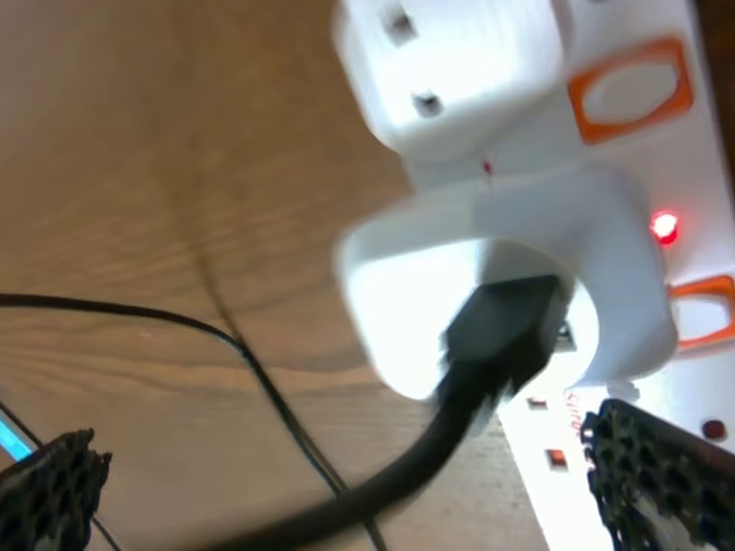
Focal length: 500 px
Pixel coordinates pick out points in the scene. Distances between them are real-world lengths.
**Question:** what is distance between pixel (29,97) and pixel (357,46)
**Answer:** 0.203 m.

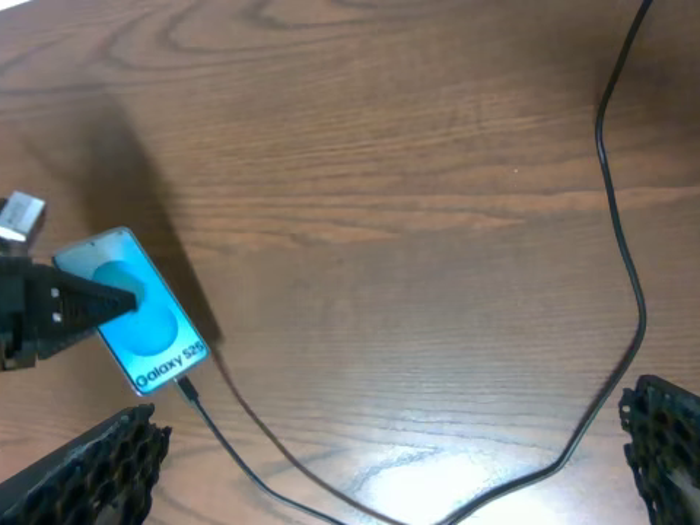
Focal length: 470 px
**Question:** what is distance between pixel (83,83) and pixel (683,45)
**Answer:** 0.607 m.

